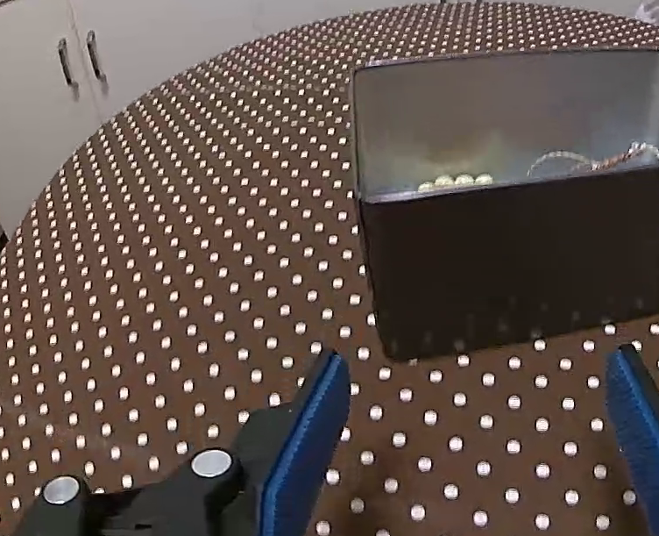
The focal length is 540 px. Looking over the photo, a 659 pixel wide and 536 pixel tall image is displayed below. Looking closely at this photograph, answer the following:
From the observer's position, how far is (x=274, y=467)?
0.09m

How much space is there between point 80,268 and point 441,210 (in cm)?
18.9

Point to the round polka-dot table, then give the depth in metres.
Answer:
[167, 293], 0.223 metres

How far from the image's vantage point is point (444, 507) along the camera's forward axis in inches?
5.46

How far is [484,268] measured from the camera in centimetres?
14.9

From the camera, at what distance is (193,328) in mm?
208

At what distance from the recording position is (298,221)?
245 mm

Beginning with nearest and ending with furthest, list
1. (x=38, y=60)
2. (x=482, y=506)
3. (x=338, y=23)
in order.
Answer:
1. (x=482, y=506)
2. (x=338, y=23)
3. (x=38, y=60)

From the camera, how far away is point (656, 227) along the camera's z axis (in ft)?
0.46

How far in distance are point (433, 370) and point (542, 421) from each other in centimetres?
4.0

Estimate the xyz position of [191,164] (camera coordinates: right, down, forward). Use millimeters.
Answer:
(-80, -56, 299)

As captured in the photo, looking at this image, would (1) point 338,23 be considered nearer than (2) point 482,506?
No

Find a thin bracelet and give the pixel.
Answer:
(627, 155)

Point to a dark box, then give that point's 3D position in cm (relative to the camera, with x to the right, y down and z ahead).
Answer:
(562, 240), at (6.5, -0.7, 14.2)

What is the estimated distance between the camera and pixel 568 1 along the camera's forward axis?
2.930ft

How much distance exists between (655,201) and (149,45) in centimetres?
99.9

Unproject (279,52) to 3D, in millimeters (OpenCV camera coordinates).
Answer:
(-47, -169, 412)

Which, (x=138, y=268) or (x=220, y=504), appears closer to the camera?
(x=220, y=504)

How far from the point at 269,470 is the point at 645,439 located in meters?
0.06

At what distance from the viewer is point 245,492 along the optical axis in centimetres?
8.0
